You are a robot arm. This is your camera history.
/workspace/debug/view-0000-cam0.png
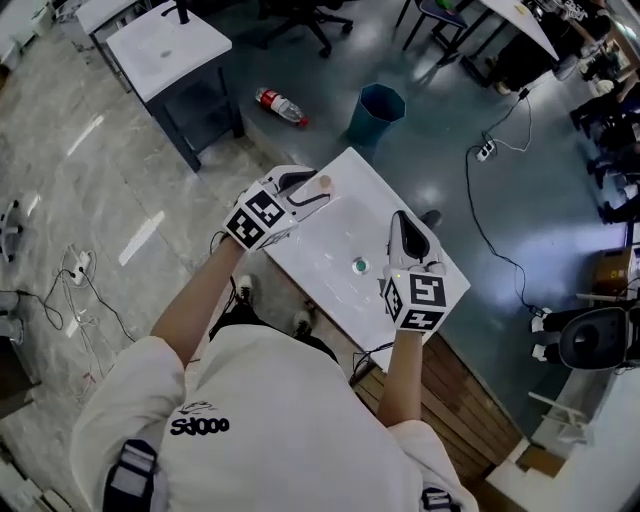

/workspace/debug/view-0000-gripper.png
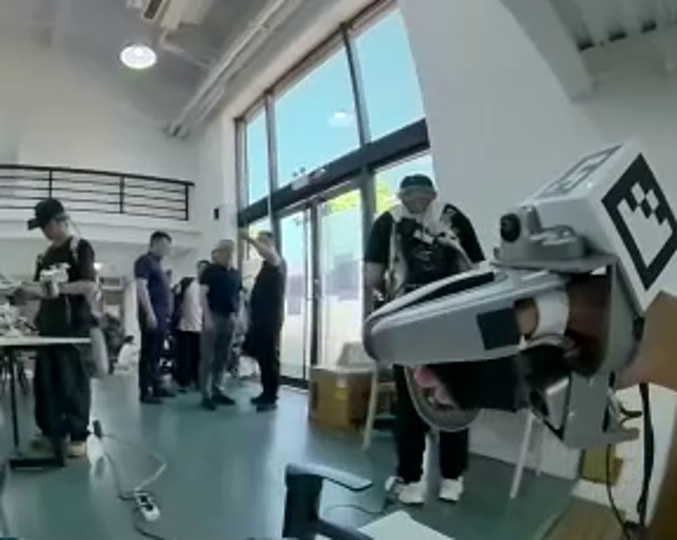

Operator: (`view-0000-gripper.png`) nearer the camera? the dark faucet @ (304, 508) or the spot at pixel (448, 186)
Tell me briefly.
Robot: The dark faucet @ (304, 508) is closest.
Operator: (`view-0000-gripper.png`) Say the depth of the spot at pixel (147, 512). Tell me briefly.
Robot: Roughly 1.03 m.
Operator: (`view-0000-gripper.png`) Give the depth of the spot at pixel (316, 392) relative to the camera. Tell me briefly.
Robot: It's about 3.10 m away.
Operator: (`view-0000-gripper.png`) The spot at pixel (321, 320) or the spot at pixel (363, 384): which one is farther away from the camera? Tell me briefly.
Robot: The spot at pixel (321, 320) is further away.
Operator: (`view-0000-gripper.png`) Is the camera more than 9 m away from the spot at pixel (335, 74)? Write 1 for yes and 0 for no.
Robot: 0
